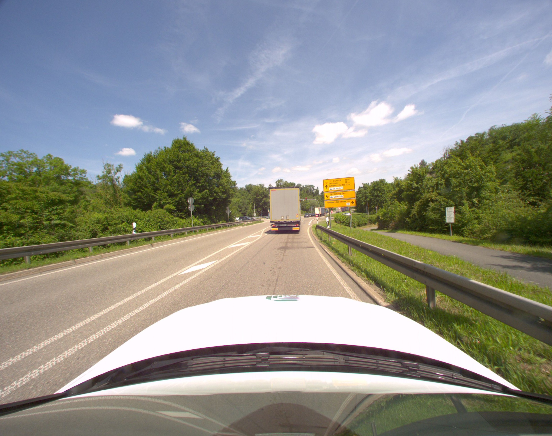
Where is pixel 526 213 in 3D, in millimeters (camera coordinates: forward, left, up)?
(9671, -11529, 148)

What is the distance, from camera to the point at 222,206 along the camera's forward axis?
3048 cm

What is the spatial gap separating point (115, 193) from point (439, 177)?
47365 mm

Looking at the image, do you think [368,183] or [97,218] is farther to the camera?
[368,183]

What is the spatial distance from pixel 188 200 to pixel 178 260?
16526 mm

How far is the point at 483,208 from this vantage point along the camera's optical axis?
42.3 feet

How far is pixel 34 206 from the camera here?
9.39m

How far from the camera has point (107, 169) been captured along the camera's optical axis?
1384 inches

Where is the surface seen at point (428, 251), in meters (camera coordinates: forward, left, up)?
(7.22, -5.21, -1.19)

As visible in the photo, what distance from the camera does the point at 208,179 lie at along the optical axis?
27.1m

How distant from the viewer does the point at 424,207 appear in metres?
19.4

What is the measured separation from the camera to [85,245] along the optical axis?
311 inches

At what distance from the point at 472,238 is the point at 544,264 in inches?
296

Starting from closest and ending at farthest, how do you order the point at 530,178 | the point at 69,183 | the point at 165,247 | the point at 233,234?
the point at 165,247 < the point at 233,234 < the point at 69,183 < the point at 530,178

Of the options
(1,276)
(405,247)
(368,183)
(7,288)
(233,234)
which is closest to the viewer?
(7,288)

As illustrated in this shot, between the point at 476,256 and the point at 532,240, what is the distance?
4378 millimetres

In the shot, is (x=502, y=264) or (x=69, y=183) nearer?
(x=502, y=264)

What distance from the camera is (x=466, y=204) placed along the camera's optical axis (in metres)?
12.8

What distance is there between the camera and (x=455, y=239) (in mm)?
10926

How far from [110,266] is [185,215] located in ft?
54.2

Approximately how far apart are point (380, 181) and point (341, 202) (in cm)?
6382

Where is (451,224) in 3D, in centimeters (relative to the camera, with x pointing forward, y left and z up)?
(1283, -1069, -45)

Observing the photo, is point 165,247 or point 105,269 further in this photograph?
point 165,247
